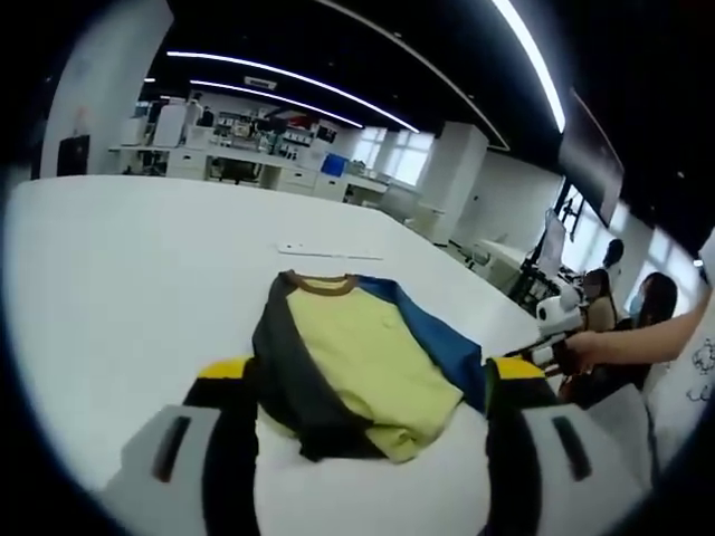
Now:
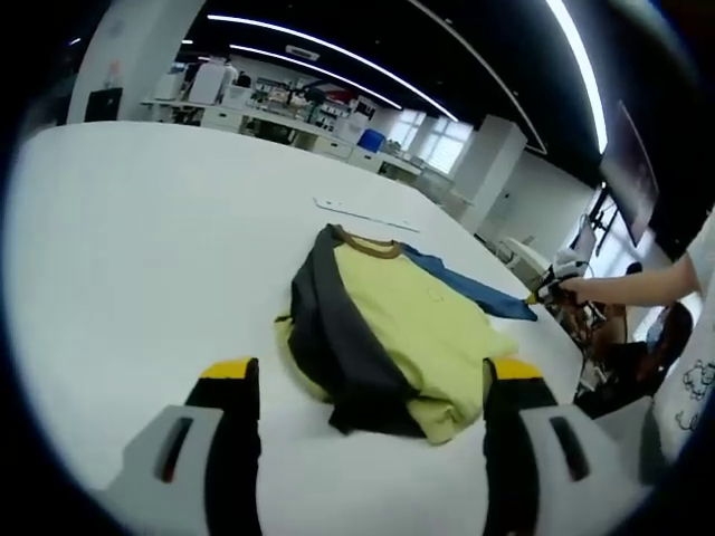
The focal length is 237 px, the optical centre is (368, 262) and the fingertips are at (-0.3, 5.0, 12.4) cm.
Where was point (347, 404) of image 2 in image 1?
[309, 438]
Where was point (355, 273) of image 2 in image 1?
[308, 316]
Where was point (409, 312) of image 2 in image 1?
[363, 346]
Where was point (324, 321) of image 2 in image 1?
[279, 370]
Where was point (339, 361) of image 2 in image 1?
[294, 404]
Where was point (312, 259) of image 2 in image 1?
[267, 311]
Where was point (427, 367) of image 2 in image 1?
[377, 399]
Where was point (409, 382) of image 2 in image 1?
[361, 415]
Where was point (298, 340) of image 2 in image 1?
[261, 388]
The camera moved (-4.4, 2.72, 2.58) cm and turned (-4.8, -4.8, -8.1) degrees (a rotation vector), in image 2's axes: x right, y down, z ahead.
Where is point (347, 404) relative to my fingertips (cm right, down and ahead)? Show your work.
Same point in image 1: (309, 438)
Lens distortion: too large to triangulate
Estimated depth ≈ 15.3 cm
Right of the camera ≈ -1.6 cm
Down from the camera ≈ 10.7 cm
Offset = (right, down, depth) - fingertips = (-1.6, 10.7, 15.3) - (-0.3, 5.0, 12.4) = (-1.3, 5.7, 2.9) cm
If I closed now, would that point be between the fingertips? no
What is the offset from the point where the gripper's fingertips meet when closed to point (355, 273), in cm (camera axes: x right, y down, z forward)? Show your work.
Same point in image 1: (308, 316)
Lens distortion: too large to triangulate
Estimated depth ≈ 32.3 cm
Right of the camera = (x - centre x) * depth / focal length = (355 - 368) * 32.3 / 237 = -1.8 cm
Down from the camera = (y - centre y) * depth / focal length = (273 - 262) * 32.3 / 237 = 1.5 cm
Offset = (right, down, depth) - fingertips = (-1.8, 1.5, 32.3) - (-0.3, 5.0, 12.4) = (-1.5, -3.5, 19.9) cm
If I closed now, would that point be between the fingertips? no
